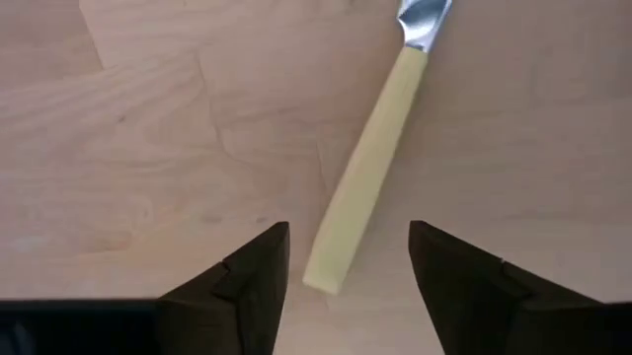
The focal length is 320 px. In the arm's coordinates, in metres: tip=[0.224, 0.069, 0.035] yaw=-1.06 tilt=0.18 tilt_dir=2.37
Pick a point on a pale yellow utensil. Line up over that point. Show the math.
Pale yellow utensil: pixel (418, 31)
Going straight down, the gripper lands at: (354, 190)
Gap right in the picture ≈ 0.021 m
Gap up in the picture ≈ 0.064 m
Picture right, in the arm's axes = (cos(yaw), sin(yaw)) = (cos(-1.06), sin(-1.06)) = (0.489, -0.872)
Picture up, in the arm's axes = (-sin(yaw), cos(yaw)) = (0.872, 0.489)
Move = gap right × picture right + gap up × picture up = 0.021 × (0.489, -0.872) + 0.064 × (0.872, 0.489) = (0.066, 0.013) m
Goal = tip + move = (0.224, 0.069) + (0.066, 0.013) = (0.290, 0.082) m
Distance to move = √(0.066² + 0.013²) = 0.067 m
Lined up already (within 0.02 m)? 0.067 ≥ 0.02, so no
